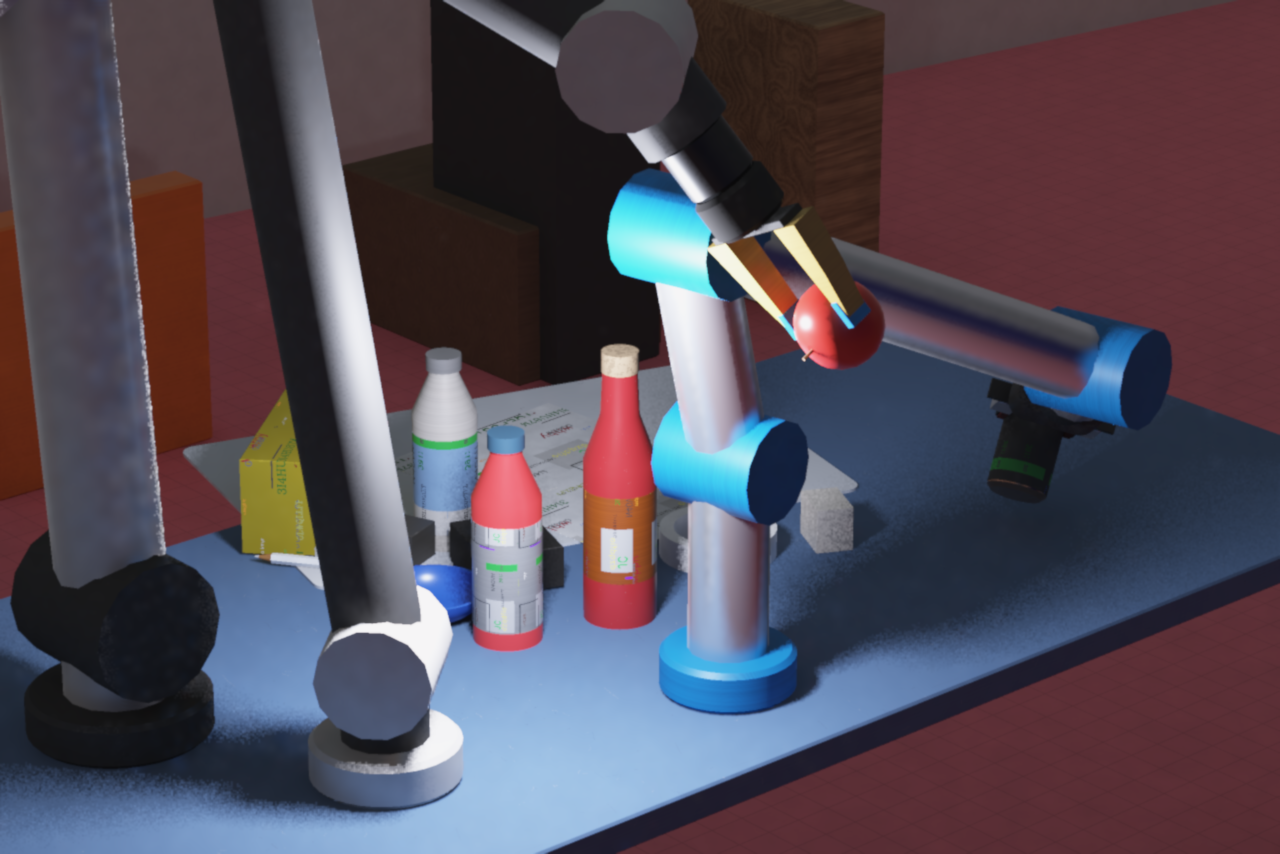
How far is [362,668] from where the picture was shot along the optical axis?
281.0 centimetres

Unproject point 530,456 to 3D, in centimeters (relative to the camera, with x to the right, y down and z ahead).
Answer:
(-9.9, 2.7, 348.2)

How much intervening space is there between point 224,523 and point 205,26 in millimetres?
1462

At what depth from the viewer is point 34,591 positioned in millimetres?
2914

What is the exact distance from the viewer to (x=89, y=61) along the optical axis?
2723 mm

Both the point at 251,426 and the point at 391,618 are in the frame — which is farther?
the point at 251,426

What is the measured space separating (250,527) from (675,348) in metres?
0.54

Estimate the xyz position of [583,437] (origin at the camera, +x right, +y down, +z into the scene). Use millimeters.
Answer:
(-52, 10, 3526)

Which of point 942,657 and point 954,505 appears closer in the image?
point 942,657

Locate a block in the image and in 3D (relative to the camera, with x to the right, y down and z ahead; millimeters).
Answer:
(826, 520), at (158, 79, 3278)

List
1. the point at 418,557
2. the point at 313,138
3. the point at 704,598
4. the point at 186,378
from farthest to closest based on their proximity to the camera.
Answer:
the point at 186,378 → the point at 418,557 → the point at 704,598 → the point at 313,138

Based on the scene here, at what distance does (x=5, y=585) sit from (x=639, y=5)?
2977 millimetres

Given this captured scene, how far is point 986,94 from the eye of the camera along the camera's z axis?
7.66m

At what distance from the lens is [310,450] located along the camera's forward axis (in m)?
2.77

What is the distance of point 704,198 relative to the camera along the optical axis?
2673mm

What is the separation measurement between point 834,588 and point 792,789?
164.8cm

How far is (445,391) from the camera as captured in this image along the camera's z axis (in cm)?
323.9

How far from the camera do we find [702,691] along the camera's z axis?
2.99m
